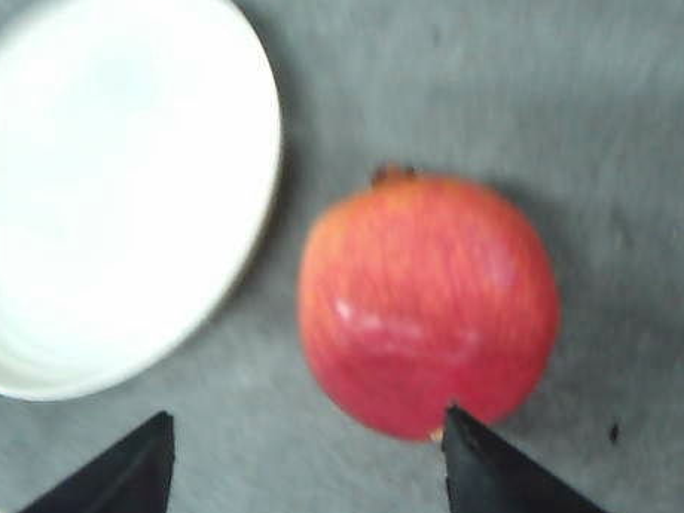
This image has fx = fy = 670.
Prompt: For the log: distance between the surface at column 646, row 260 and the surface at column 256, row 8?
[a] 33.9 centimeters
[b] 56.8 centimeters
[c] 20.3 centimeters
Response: [c] 20.3 centimeters

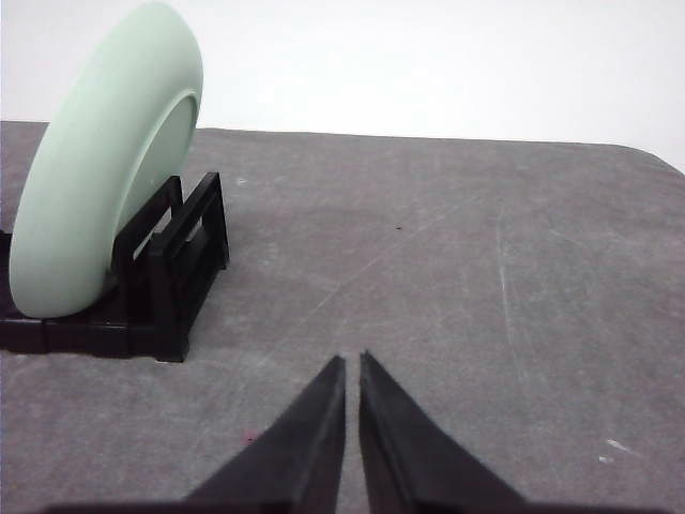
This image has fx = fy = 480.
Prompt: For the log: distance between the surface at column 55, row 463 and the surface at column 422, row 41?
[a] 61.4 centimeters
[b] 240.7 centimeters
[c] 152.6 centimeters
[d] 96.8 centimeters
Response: [a] 61.4 centimeters

